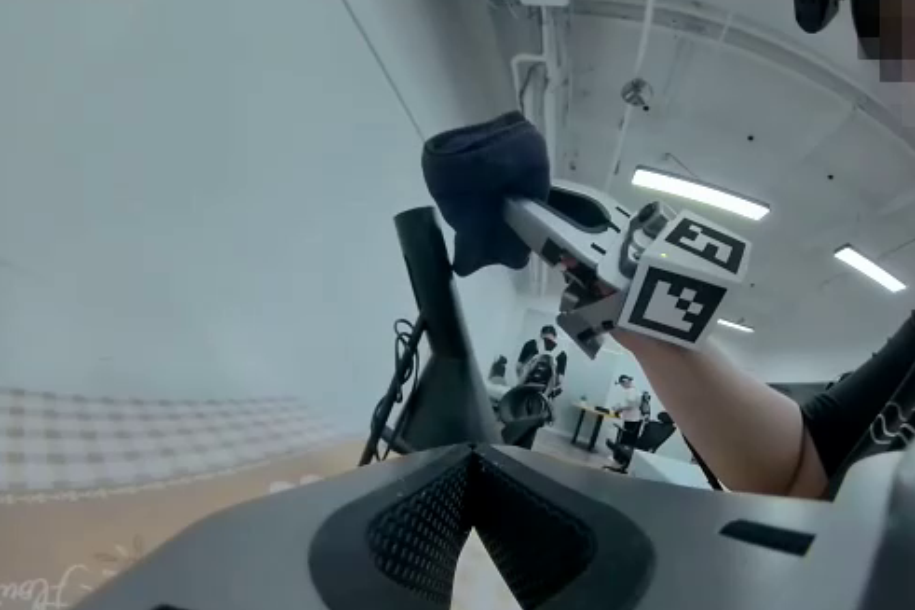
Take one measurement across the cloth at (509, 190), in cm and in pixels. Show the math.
Actual size ~ 9.4 cm
Edges: (439, 212), (548, 179)
Size in pixels = sqrt((548 - 439)**2 + (212 - 179)**2) = 114 px
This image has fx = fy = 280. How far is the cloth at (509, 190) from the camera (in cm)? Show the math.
Depth = focal length * actual size / size in pixels = 280 * 9.4 / 114 = 23.1 cm
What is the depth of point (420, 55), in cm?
116.4
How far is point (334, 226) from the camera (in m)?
1.057
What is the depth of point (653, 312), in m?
0.175
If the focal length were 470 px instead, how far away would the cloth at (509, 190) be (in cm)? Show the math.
Depth = focal length * actual size / size in pixels = 470 * 9.4 / 114 = 38.8 cm
